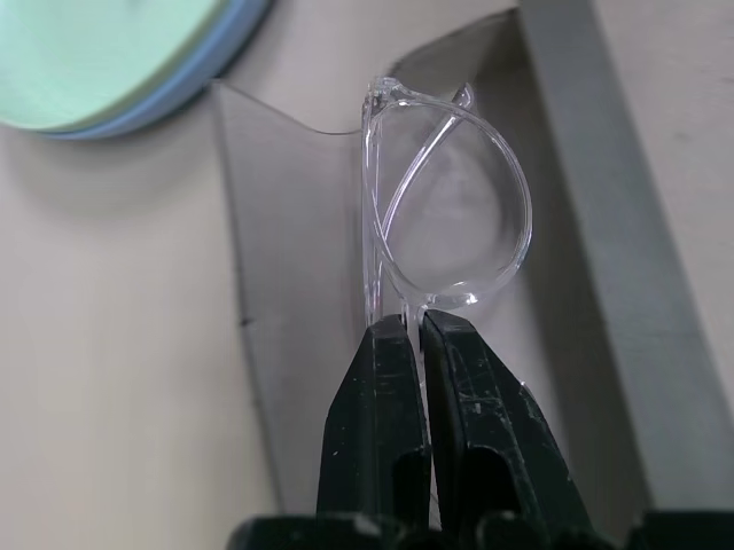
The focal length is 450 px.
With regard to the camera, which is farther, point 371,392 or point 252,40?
point 252,40

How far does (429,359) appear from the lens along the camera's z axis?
8.2 centimetres

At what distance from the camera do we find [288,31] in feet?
0.564

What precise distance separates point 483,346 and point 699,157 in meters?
0.087

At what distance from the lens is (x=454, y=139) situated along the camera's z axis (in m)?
0.126

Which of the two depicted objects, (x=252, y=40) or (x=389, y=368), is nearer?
(x=389, y=368)

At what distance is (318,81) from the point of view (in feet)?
0.529

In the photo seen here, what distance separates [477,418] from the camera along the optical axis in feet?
0.210

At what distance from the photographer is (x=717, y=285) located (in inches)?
4.02

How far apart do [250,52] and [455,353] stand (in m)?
0.156

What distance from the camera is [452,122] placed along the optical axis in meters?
0.127

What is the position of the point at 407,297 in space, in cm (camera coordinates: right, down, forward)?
(1.0, 0.5, 11.9)

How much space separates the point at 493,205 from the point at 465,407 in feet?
0.234

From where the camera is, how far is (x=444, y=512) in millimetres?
66

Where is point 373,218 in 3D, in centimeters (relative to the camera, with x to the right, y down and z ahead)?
(0.2, -1.6, 12.5)

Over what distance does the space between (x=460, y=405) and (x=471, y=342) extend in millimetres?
14

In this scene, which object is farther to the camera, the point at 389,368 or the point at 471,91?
the point at 471,91

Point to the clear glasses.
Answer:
[453, 218]
